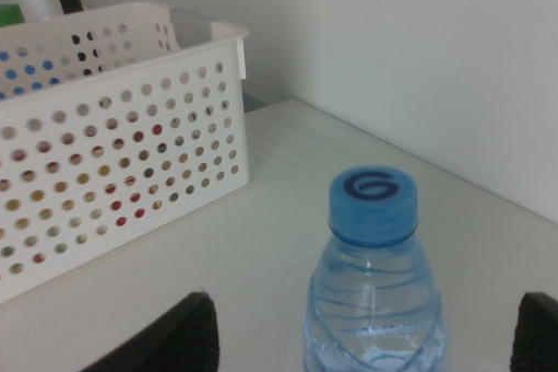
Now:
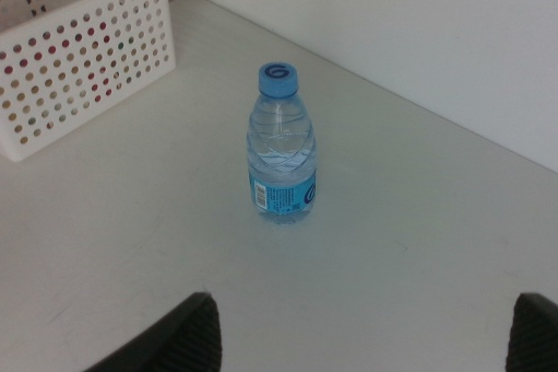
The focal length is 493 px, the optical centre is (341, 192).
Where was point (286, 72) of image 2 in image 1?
[393, 188]
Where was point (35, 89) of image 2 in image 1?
[16, 202]
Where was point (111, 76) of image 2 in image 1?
[146, 189]
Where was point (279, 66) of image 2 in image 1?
[378, 174]
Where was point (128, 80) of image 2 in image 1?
[173, 196]
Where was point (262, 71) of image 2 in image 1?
[339, 185]
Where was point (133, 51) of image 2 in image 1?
[183, 157]
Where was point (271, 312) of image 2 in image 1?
out of view
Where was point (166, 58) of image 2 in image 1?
[234, 169]
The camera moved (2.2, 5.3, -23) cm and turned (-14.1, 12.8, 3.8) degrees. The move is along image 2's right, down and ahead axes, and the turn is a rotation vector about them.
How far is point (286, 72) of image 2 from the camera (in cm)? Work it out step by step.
In image 1: (393, 188)
Lens distortion: small
Corrected for the turn = (393, 188) rotated by (14.1, -12.8, -3.8) degrees = (277, 64)
Shift in x = 277 - 286 = -9 px, too small to triangulate
Depth by eye ≈ 40.8 cm
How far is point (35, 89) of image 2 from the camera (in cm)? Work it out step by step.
In image 1: (16, 202)
Lens distortion: small
Corrected for the turn = (16, 202) rotated by (14.1, -12.8, -3.8) degrees = (-187, 99)
Shift in x = -187 - 35 = -222 px
Pixels from centre = -187 - 341 = -528 px
Depth = (focal length * move right - pixels from centre * move ahead) / shift = (493 * 2.2 - (-528) * (-23)) / (-222) = (1084.6 - 12144) / (-222) = -11059.4 / (-222) = 49.8 cm
